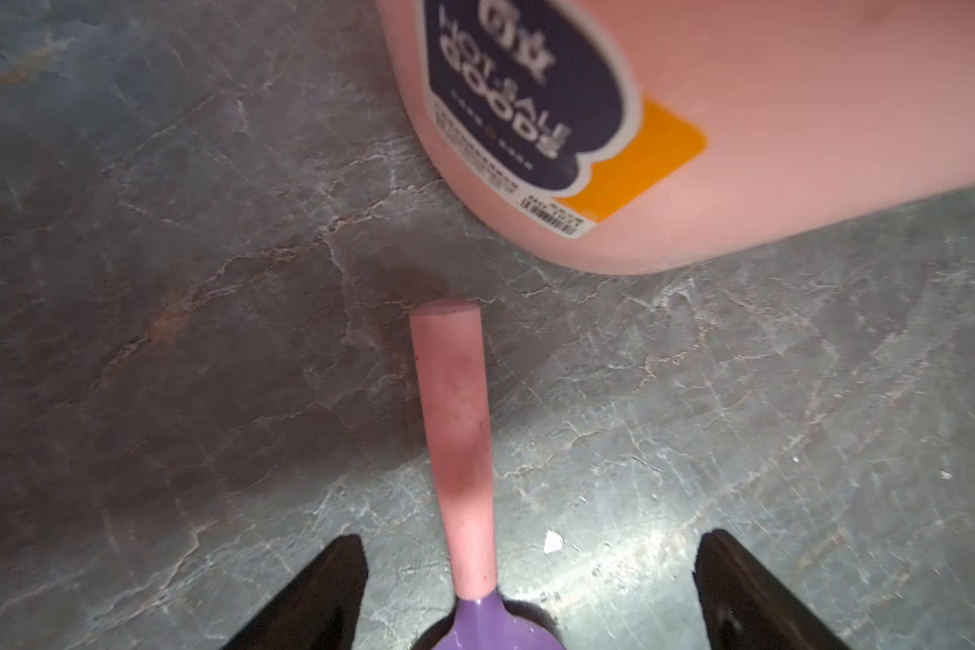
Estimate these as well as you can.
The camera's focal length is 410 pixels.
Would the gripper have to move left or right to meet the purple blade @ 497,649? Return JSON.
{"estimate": "left"}
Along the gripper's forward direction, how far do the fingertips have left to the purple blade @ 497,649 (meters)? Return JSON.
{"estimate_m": 0.025}
